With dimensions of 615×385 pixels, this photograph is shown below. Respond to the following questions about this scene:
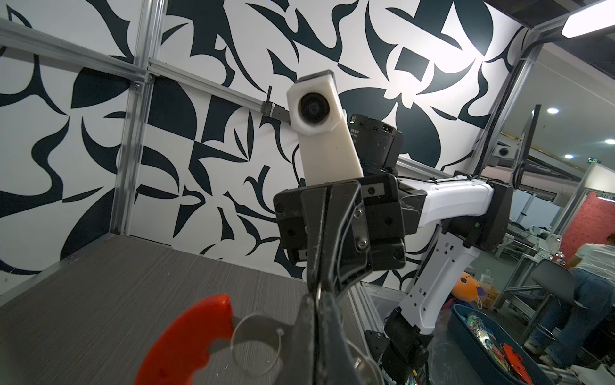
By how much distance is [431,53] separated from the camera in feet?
2.110

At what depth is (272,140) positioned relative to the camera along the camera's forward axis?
2.136ft

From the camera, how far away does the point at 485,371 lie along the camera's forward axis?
0.568 metres

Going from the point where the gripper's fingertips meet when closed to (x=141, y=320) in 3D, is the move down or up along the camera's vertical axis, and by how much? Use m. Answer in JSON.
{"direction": "down", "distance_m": 0.197}

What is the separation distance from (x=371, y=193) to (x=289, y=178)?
1.735 feet

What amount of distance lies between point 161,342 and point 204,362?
0.023 metres

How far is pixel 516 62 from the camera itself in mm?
677

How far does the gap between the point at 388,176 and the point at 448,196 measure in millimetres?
224

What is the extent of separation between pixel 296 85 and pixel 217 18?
597 millimetres

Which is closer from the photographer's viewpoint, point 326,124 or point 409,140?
point 326,124

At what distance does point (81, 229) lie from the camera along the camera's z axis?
0.531 metres

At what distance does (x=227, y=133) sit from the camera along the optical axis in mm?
632

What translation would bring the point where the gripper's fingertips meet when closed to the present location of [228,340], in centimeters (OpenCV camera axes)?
(-4.3, 2.2, 1.3)

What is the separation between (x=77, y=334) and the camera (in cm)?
36.3

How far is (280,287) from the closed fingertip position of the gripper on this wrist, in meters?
0.598

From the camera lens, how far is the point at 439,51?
64.5 centimetres

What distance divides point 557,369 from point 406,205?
3.160 ft

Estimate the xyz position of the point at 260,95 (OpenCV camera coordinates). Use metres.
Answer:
(-0.157, -0.239, 0.618)

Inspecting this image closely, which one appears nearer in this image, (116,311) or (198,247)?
(116,311)

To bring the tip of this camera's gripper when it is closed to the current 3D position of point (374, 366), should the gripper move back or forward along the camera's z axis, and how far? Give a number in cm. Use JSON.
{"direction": "back", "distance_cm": 3.7}

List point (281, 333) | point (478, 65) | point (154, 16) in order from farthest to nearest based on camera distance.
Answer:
point (478, 65) → point (154, 16) → point (281, 333)

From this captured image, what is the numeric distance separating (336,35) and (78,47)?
55.4 cm

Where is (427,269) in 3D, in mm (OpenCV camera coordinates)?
(235, 169, 453)

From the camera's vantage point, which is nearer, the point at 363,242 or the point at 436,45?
the point at 363,242

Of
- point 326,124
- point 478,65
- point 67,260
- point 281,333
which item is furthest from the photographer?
point 478,65

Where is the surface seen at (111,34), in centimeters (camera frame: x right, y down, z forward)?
(-44.2, -30.1, 46.3)

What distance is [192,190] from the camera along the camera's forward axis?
0.659m
